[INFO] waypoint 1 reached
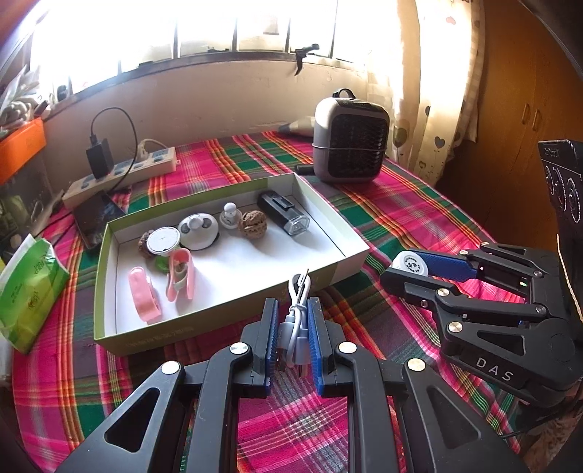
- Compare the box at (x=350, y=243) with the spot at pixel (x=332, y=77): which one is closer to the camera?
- the box at (x=350, y=243)
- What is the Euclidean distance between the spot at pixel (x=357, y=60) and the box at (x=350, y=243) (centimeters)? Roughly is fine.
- approx. 66 centimeters
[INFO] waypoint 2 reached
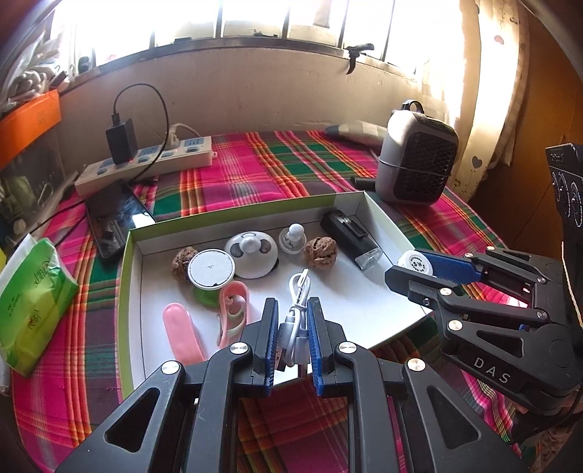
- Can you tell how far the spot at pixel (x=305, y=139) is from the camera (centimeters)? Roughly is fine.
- approx. 43 centimeters
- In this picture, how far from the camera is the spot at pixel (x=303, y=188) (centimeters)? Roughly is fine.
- approx. 29 centimeters
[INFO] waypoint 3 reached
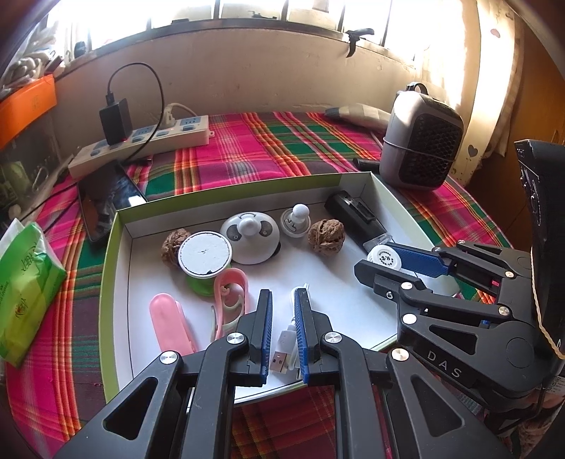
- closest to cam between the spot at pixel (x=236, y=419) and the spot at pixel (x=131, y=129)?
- the spot at pixel (x=236, y=419)
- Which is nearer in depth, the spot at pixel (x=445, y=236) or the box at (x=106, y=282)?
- the box at (x=106, y=282)
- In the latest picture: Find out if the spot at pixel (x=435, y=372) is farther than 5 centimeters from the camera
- yes
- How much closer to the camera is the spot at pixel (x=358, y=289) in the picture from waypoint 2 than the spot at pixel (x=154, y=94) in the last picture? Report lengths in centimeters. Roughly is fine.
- 12 centimeters
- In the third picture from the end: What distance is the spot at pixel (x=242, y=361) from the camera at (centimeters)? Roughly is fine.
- approx. 7 centimeters
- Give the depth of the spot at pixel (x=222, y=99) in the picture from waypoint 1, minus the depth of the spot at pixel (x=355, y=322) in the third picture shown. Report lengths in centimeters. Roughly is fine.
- 30 centimeters
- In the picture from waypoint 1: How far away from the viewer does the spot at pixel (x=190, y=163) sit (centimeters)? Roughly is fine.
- approx. 37 centimeters
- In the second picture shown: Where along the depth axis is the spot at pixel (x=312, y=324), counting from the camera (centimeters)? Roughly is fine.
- approx. 9 centimeters
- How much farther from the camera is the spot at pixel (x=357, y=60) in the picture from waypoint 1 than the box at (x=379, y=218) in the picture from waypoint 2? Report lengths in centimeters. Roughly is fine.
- 28 centimeters
